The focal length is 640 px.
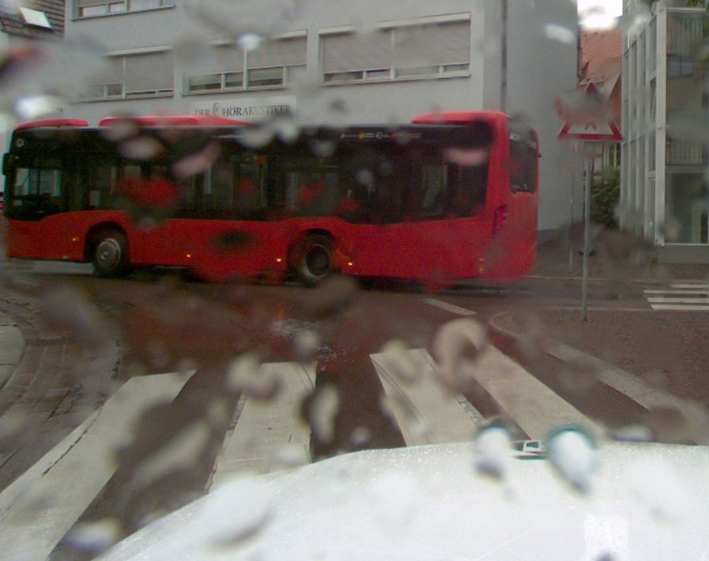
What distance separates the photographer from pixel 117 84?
23.0 meters

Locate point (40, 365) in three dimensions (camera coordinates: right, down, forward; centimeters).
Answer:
(-280, 73, 722)

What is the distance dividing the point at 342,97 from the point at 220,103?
14.1ft

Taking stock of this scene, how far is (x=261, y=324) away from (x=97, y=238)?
3.87 metres

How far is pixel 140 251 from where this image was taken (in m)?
13.5

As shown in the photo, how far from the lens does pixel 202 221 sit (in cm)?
1272

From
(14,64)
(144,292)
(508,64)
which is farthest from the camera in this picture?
(14,64)

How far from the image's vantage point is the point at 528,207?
33.4ft

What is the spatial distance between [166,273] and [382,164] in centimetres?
441

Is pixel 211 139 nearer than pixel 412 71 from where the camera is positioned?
Yes

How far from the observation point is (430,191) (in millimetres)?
10739

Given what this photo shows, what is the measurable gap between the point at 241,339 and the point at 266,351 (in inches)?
21.6

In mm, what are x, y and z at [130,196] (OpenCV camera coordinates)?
(-3978, -1624, 13472)

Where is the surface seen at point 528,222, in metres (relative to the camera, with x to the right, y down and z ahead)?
(2.83, -0.90, 10.19)

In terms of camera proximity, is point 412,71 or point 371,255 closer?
point 371,255

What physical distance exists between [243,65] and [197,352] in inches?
403

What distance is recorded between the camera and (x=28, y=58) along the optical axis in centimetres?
2728

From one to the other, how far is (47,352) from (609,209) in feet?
70.4

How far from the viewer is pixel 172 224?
512 inches

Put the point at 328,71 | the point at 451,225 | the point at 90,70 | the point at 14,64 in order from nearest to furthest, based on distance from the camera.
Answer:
the point at 451,225 → the point at 328,71 → the point at 90,70 → the point at 14,64

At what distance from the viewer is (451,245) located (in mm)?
10446

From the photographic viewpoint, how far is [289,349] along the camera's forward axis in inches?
470
